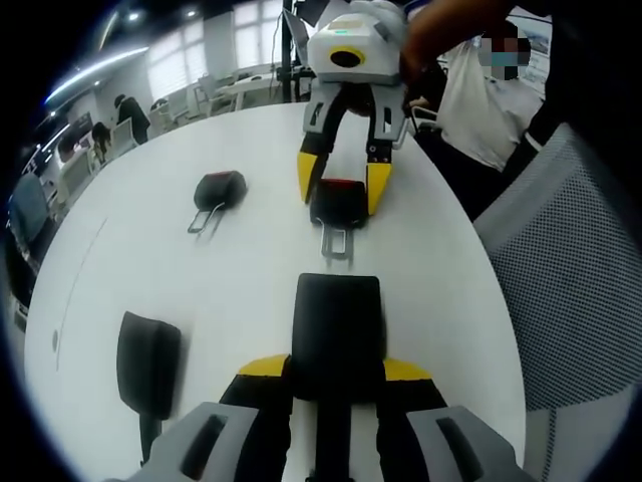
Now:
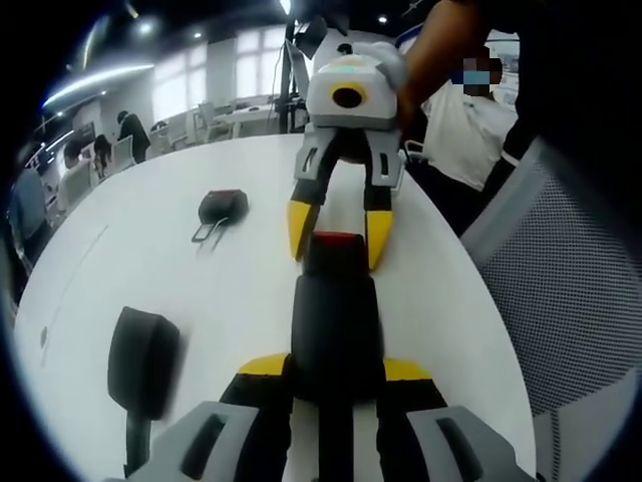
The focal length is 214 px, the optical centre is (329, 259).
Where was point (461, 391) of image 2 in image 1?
[460, 395]
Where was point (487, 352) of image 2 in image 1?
[491, 354]
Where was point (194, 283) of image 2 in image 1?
[192, 278]
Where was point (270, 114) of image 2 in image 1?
[272, 83]
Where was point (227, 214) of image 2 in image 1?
[223, 199]
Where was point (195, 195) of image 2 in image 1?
[192, 178]
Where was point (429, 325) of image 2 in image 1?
[435, 324]
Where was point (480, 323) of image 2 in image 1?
[488, 322]
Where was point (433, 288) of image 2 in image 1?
[442, 281]
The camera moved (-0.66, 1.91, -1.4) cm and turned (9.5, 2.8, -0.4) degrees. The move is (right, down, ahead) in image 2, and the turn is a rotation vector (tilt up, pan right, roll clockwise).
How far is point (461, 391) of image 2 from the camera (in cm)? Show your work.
Match in image 1: (460, 395)
Lens distortion: too large to triangulate
Depth by eye ≈ 10.5 cm
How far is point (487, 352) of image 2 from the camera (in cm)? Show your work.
Match in image 1: (491, 354)
Lens distortion: too large to triangulate
Depth by eye ≈ 12.4 cm
